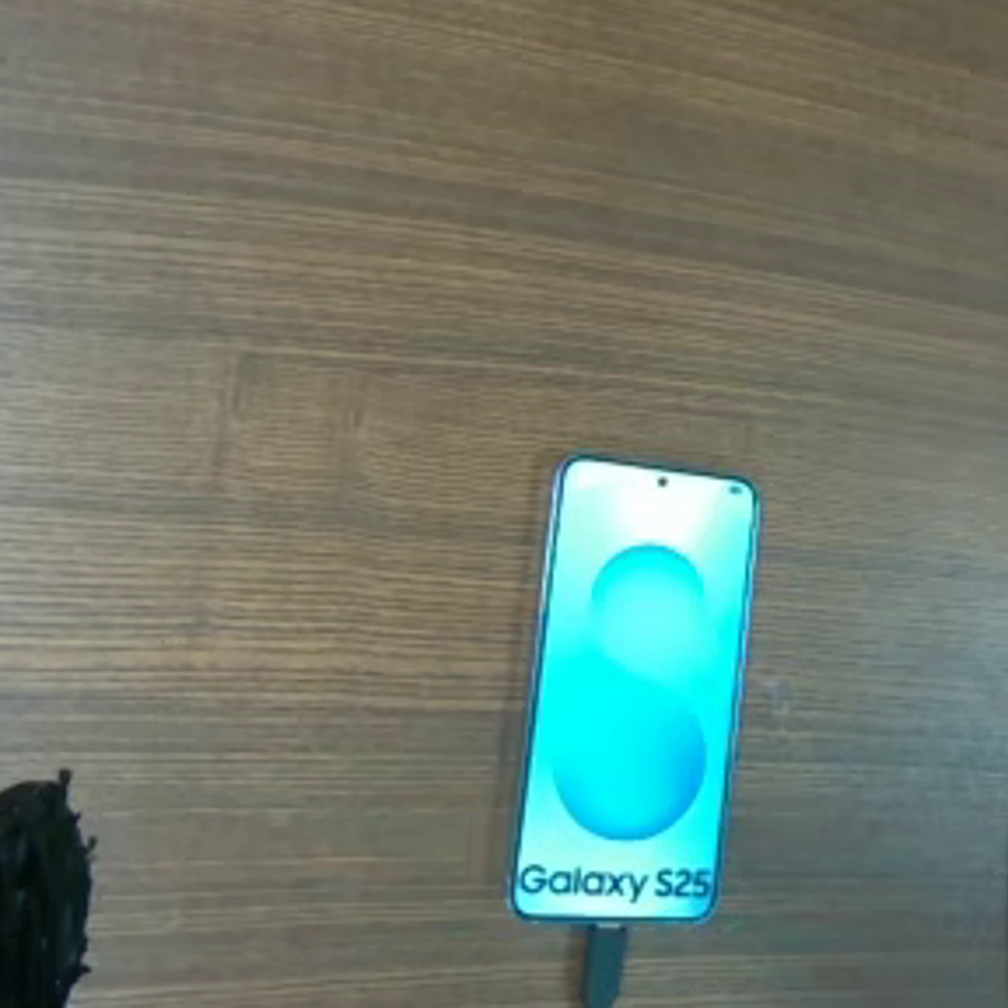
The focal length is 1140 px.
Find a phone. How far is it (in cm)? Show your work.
Pixel: (652, 530)
Edges: (611, 917), (660, 468)
Apparent span = sqrt((660 - 611)**2 + (917 - 468)**2) = 452 px
Real span ~ 14.4 cm
Depth = focal length * real span / apparent span = 1140 * 14.4 / 452 = 36.3 cm
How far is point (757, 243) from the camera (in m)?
0.402
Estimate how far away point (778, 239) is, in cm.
40.5
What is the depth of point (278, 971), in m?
0.333
